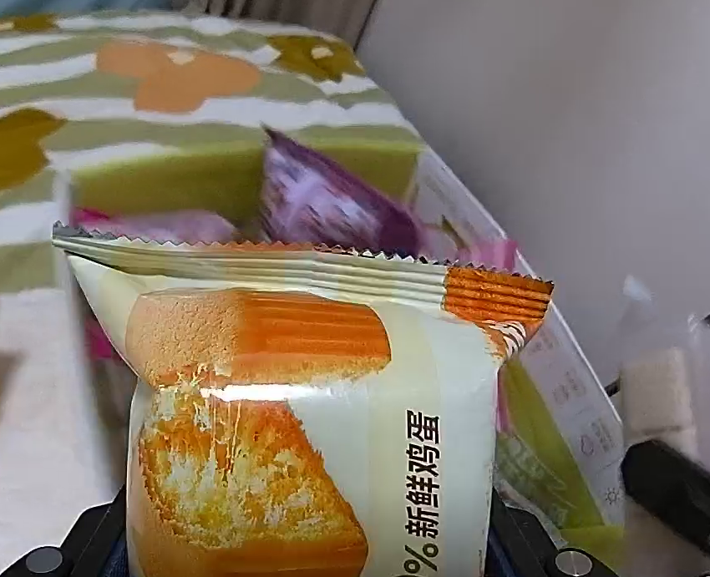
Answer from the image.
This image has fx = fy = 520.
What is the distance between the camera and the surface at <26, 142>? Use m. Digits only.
0.626
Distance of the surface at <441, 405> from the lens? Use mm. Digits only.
78
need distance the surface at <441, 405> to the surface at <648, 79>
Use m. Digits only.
0.864
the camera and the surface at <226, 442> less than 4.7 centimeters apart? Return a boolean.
false
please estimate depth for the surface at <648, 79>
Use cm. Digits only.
70.1
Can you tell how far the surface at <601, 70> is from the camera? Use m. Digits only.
0.775
